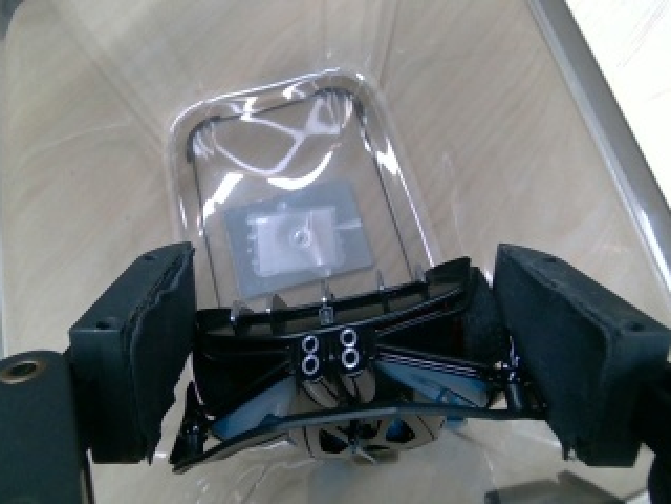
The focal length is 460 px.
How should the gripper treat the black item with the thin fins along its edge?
Hold it gently but securely by its sides, avoiding pressure on the thin fins and edges.
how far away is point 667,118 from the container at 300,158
204 mm
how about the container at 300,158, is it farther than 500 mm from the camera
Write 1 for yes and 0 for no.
0
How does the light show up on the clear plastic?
As bright white glare and reflections
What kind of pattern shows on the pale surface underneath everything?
Faint wood-like grain
